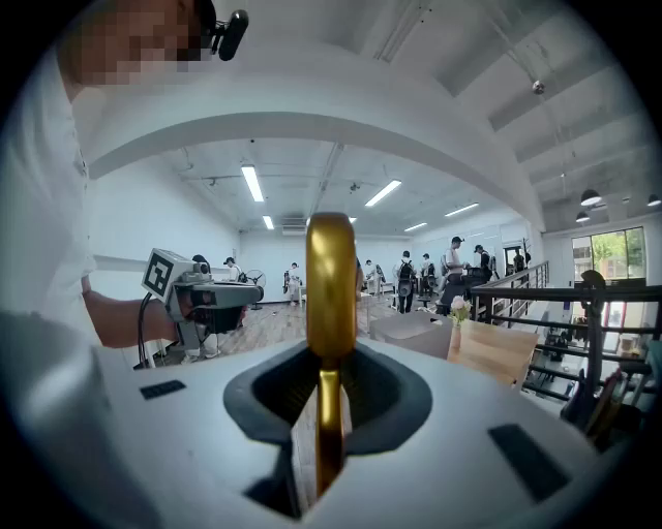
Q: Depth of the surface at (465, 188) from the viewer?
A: The surface at (465, 188) sits about 3718 millimeters away.
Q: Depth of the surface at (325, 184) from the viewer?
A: The surface at (325, 184) sits about 3588 millimeters away.
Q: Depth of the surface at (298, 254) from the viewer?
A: The surface at (298, 254) sits about 5899 millimeters away.
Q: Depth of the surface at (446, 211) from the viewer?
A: The surface at (446, 211) sits about 5139 millimeters away.
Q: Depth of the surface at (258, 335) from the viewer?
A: The surface at (258, 335) sits about 2813 millimeters away.
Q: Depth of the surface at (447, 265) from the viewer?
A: The surface at (447, 265) sits about 2697 millimeters away.
